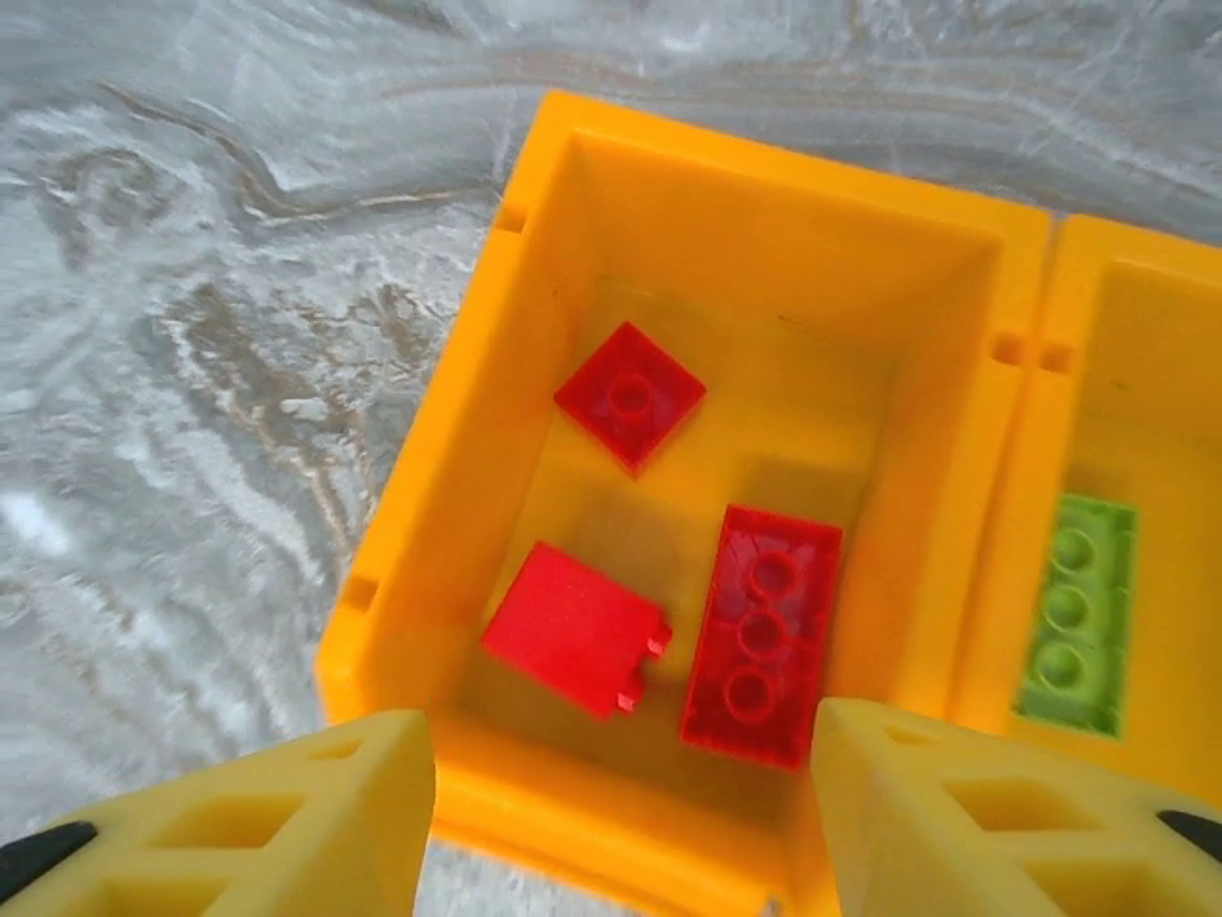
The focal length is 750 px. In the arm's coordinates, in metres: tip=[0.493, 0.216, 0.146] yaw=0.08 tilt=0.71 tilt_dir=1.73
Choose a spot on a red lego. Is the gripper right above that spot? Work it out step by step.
Red lego: pixel (569, 629)
Spot straight below the gripper: (650, 697)
Offset right in the picture: about -0.020 m
Offset up in the picture: about 0.019 m
Picture right, in the arm's axes = (cos(yaw), sin(yaw)) = (cos(0.08), sin(0.08)) = (0.997, 0.080)
Picture up, in the arm's axes = (-sin(yaw), cos(yaw)) = (-0.080, 0.997)
Move = offset right * picture right + offset up * picture up = -0.020 * (0.997, 0.080) + 0.019 * (-0.080, 0.997) = (-0.021, 0.017) m
Goal = tip + move = (0.493, 0.216) + (-0.021, 0.017) = (0.472, 0.233) m
Distance to move = sqrt((-0.021)^2 + 0.017^2) = 0.027 m
Lined up (within 0.02 m)? 0.027 >= 0.02, so no
